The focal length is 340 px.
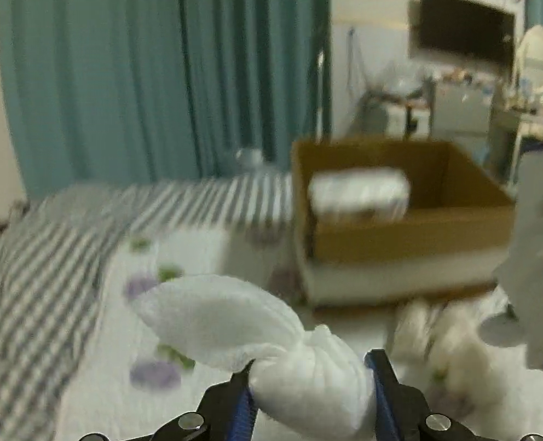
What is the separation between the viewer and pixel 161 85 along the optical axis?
161.3 cm

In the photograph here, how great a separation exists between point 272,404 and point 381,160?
0.382 metres

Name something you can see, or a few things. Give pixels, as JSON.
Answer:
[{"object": "brown cardboard box", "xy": [425, 212]}]

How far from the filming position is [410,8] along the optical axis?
1.719 m

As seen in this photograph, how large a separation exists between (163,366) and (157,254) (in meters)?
0.146

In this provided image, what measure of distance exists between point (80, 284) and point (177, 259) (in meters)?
0.120

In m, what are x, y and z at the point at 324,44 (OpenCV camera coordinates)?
(0.302, -1.141, 1.932)

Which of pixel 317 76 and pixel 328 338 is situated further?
pixel 317 76

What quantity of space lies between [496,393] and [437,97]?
180.4 centimetres

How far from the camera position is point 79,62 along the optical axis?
898 millimetres

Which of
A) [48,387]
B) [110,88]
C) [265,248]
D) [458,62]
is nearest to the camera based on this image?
[48,387]

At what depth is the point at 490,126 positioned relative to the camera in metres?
1.869

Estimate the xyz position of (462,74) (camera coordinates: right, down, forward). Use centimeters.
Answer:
(114.3, -97.0, 172.8)

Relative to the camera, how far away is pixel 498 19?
1.593 m

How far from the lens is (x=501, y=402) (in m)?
0.186

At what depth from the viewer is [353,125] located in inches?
82.90

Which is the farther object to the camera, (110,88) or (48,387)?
(110,88)

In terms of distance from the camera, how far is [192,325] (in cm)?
8.5
